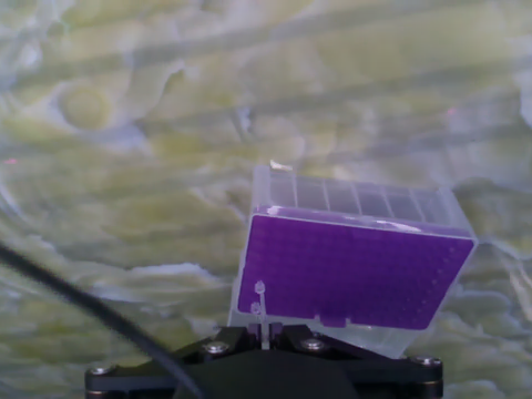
Physically, the purple grid at <370, 276> is about 11.7 cm in length.
The photo places the purple grid at <370, 276> at a depth of 28.5 cm.
